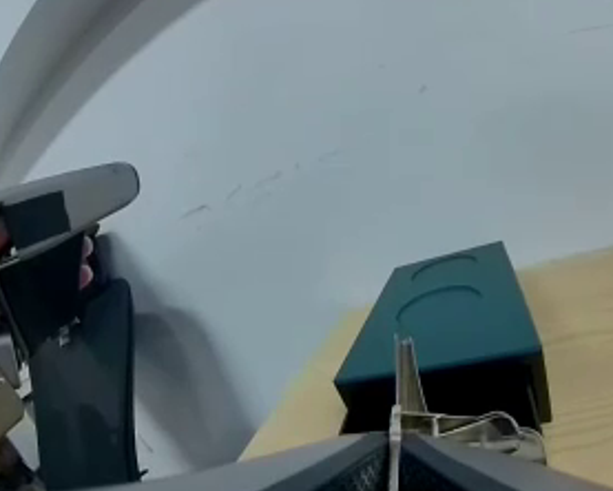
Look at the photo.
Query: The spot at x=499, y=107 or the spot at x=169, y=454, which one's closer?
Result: The spot at x=499, y=107.
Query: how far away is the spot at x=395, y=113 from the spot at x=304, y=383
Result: Approximately 0.35 m.
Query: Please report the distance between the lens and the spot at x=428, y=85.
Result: Approximately 0.39 m.
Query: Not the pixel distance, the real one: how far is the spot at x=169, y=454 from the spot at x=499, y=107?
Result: Approximately 1.21 m.
